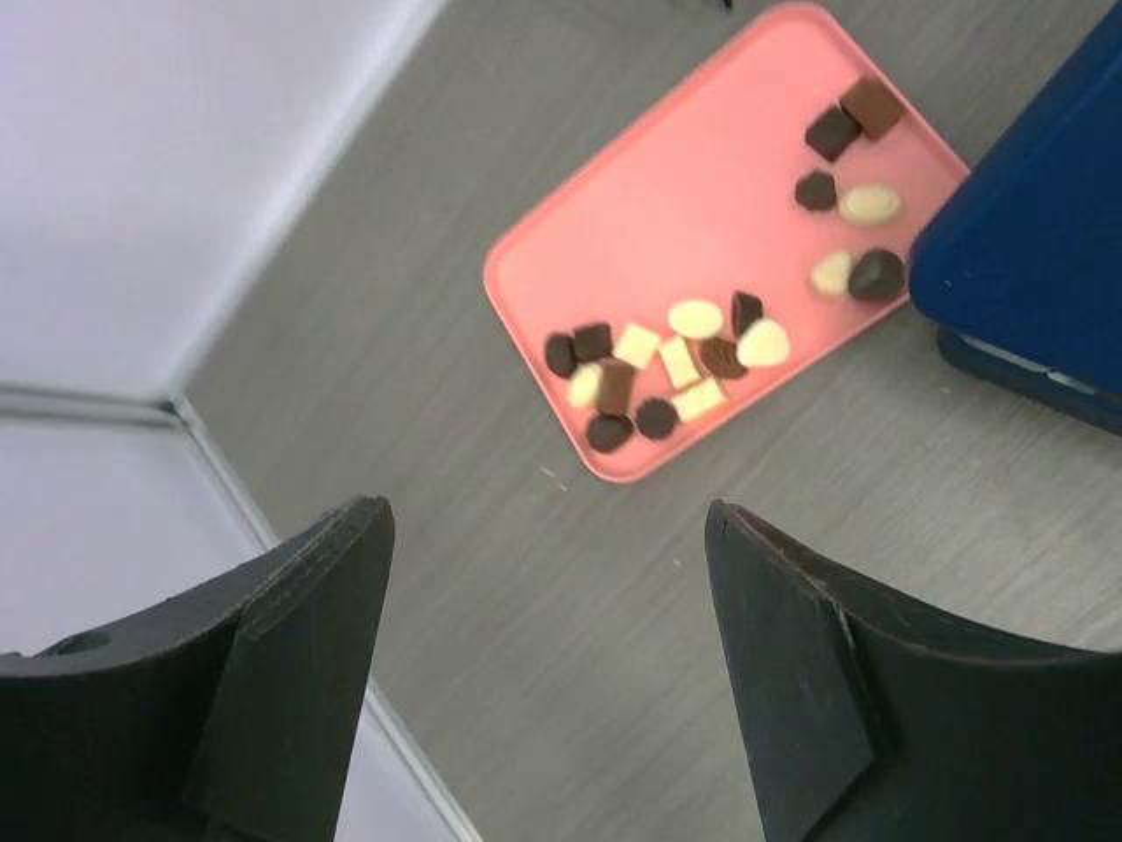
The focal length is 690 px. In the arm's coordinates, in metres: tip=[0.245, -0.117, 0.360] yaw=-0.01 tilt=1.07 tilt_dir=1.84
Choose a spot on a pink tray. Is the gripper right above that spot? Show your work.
Pink tray: at (702, 211)
Spot straight below the gripper: (784, 512)
Error right in the picture ≈ -0.046 m
Error up in the picture ≈ 0.212 m
Picture right, in the arm's axes = (cos(yaw), sin(yaw)) = (cos(-0.01), sin(-0.01)) = (1.000, -0.010)
Picture up, in the arm's axes = (-sin(yaw), cos(yaw)) = (0.010, 1.000)
Move = error right · picture right + error up · picture up = -0.046 · (1.000, -0.010) + 0.212 · (0.010, 1.000) = (-0.044, 0.212) m
New position = tip + move = (0.245, -0.117) + (-0.044, 0.212) = (0.201, 0.095) m
Length of the move = √((-0.044)² + 0.212²) = 0.217 m
Lined up (within 0.02 m)? 0.217 ≥ 0.02, so no
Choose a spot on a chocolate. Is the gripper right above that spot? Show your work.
Chocolate: at (675, 360)
Spot straight below the gripper: (784, 512)
Error right in the picture ≈ -0.065 m
Error up in the picture ≈ 0.103 m
Picture right, in the arm's axes = (cos(yaw), sin(yaw)) = (cos(-0.01), sin(-0.01)) = (1.000, -0.010)
Picture up, in the arm's axes = (-sin(yaw), cos(yaw)) = (0.010, 1.000)
Move = error right · picture right + error up · picture up = -0.065 · (1.000, -0.010) + 0.103 · (0.010, 1.000) = (-0.064, 0.104) m
New position = tip + move = (0.245, -0.117) + (-0.064, 0.104) = (0.181, -0.013) m
Length of the move = √((-0.064)² + 0.104²) = 0.122 m
Lined up (within 0.02 m)? 0.122 ≥ 0.02, so no
